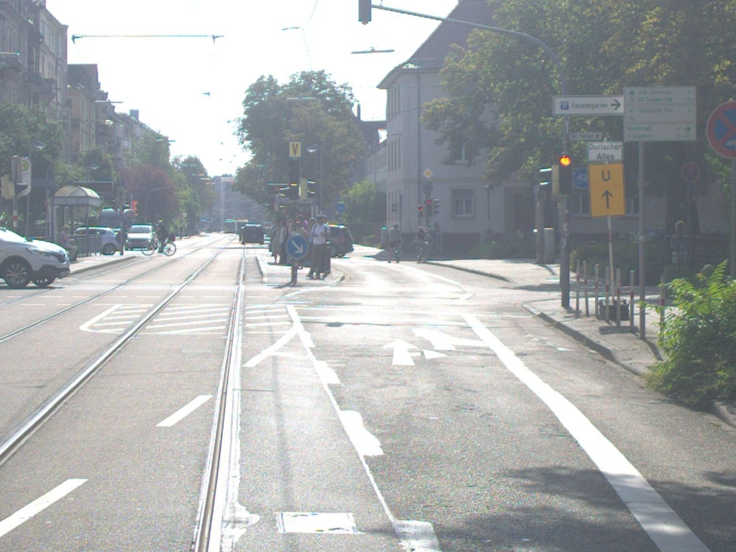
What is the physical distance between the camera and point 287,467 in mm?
12123

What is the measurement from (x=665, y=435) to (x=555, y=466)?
2.71 metres

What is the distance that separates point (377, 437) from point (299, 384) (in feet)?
13.3

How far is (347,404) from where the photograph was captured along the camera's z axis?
1670 cm

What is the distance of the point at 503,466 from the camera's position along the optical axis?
12.6m

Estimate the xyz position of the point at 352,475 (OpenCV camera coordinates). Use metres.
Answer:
(-0.10, 1.22, 11.76)

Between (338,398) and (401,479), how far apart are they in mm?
5306

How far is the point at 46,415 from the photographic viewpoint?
49.2 feet

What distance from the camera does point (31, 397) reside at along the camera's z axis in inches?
662

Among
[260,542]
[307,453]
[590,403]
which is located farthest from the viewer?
[590,403]

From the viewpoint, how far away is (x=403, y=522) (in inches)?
391

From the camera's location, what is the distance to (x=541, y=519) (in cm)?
1032

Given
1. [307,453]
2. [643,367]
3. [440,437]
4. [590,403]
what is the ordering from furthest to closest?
[643,367] → [590,403] → [440,437] → [307,453]

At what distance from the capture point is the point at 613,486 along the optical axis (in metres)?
11.7

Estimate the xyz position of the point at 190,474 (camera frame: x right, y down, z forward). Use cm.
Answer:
(-110, 122, 1174)

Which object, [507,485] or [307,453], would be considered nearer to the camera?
[507,485]

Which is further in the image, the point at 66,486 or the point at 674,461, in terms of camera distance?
the point at 674,461

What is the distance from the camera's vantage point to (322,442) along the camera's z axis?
13493mm

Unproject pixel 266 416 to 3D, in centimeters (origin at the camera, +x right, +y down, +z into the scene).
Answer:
(-81, 111, 1510)

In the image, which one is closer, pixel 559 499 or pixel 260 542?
pixel 260 542

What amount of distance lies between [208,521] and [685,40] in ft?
131

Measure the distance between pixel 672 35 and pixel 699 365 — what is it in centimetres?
3106

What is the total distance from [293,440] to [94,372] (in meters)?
6.44
